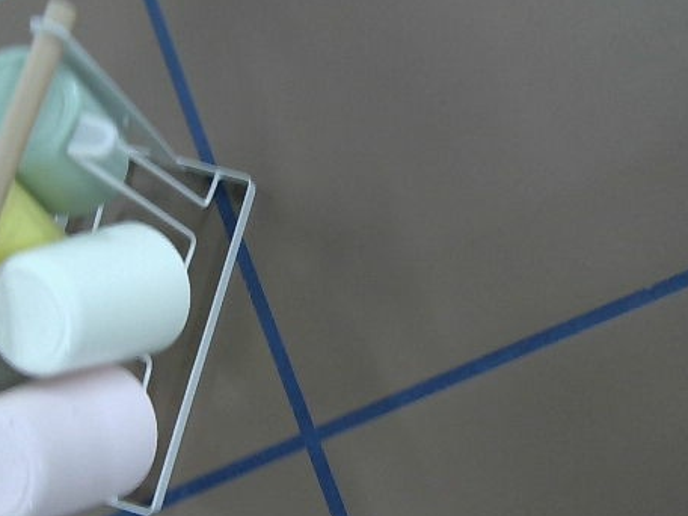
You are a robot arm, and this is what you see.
The distance from the camera to the spot at pixel [43, 186] is 37 centimetres.
Looking through the camera, the spot at pixel [61, 85] is about 36 centimetres away.
The spot at pixel [275, 231] and the spot at pixel [71, 344] are 18 centimetres apart.
